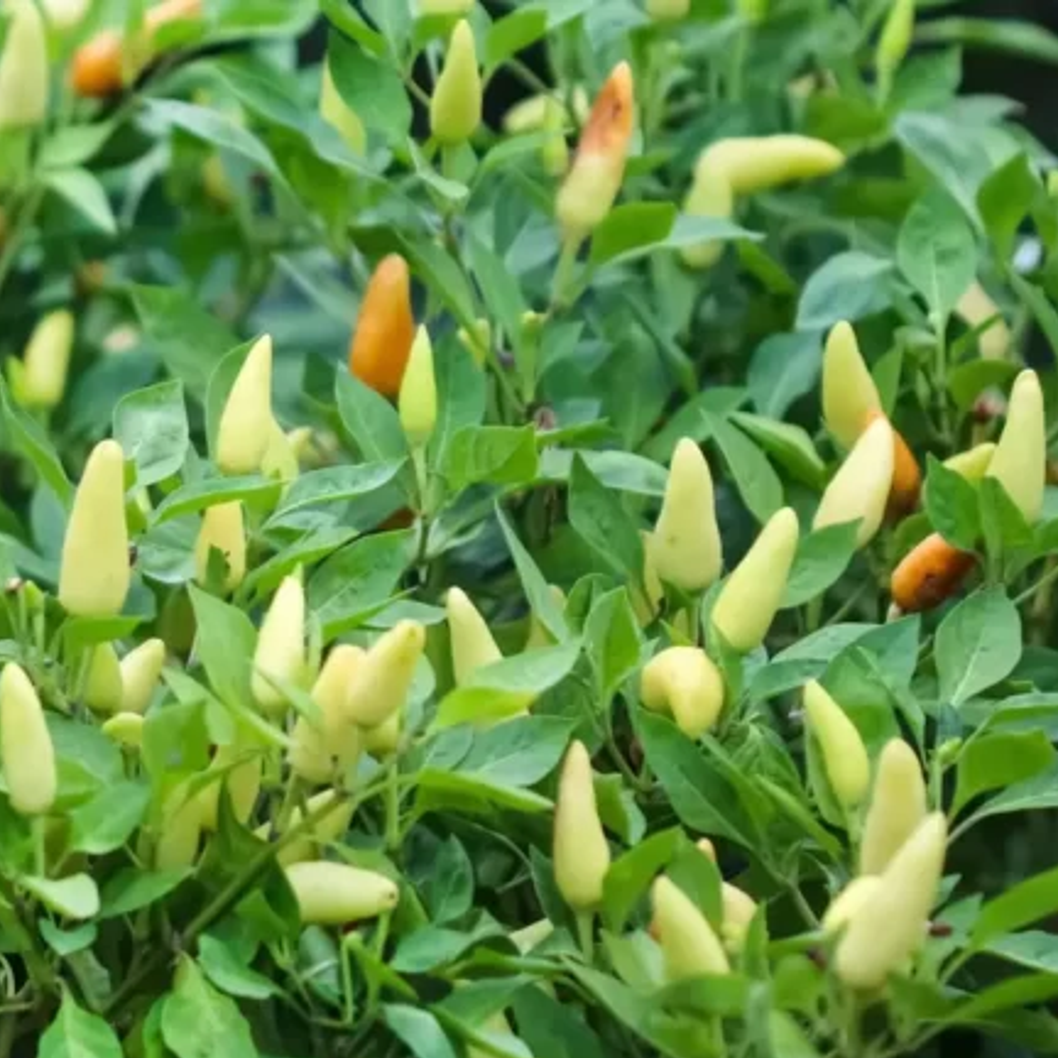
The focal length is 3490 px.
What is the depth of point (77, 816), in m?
0.748
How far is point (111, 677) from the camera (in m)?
0.801
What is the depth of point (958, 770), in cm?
76.4
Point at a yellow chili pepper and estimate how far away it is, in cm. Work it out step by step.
Location: (895, 909)
Edges: (853, 988), (944, 819)
Apparent span = sqrt((944 - 853)**2 + (988 - 819)**2) = 192 px
Actual span ~ 3.8 cm
Depth = focal length * actual span / apparent span = 3490 * 3.8 / 192 = 69.1 cm
